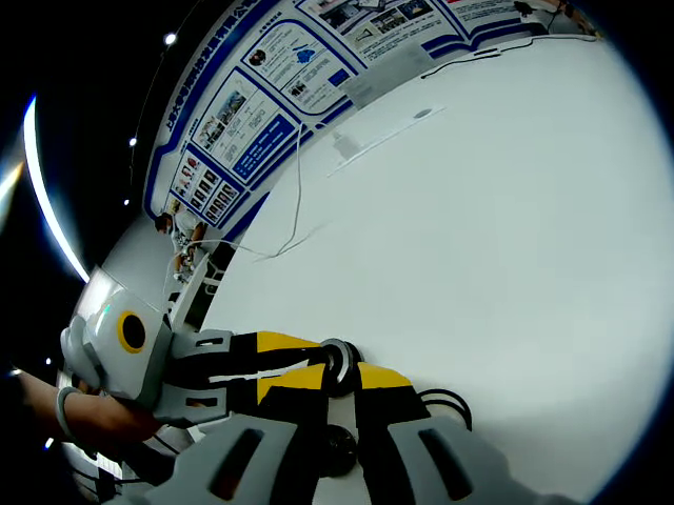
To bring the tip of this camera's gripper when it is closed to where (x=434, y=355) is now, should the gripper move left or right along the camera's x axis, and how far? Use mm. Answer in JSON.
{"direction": "right", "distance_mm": 52}

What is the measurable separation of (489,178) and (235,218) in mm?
3428

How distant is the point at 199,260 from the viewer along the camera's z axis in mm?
1938

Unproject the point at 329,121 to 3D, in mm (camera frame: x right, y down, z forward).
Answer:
(-119, -1370, 1892)

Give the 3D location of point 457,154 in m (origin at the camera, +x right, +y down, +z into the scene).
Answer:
(0.135, -0.123, 0.211)

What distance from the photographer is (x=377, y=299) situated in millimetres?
177

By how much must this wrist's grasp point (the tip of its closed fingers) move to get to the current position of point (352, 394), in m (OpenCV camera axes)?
(0.004, 0.034, 0.013)

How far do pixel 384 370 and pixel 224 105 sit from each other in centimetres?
268.1

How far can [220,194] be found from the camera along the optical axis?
8.929ft

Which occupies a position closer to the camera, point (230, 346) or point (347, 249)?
point (230, 346)

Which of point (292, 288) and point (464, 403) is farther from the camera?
point (292, 288)

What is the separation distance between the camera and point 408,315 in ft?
0.488

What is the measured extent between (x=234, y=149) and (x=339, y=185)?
247.5cm

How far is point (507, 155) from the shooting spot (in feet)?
0.514

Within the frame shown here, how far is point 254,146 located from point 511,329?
2.667 metres

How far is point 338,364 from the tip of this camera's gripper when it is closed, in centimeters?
1.8

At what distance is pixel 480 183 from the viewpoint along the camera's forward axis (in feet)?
0.543

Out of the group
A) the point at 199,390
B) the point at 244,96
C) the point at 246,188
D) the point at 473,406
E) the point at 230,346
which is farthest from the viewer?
the point at 246,188

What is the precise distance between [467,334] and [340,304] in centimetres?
11.9

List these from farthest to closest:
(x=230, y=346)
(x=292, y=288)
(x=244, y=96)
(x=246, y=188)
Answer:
(x=246, y=188), (x=244, y=96), (x=292, y=288), (x=230, y=346)

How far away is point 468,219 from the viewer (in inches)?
6.18

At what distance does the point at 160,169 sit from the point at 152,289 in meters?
2.129

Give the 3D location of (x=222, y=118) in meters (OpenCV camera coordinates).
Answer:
(-1.314, -1.575, 1.842)

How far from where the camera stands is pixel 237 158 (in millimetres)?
2272

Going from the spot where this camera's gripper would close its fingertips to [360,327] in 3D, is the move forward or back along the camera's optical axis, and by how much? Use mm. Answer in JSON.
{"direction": "forward", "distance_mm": 45}

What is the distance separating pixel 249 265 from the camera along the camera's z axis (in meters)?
0.491

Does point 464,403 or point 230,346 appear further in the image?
point 230,346
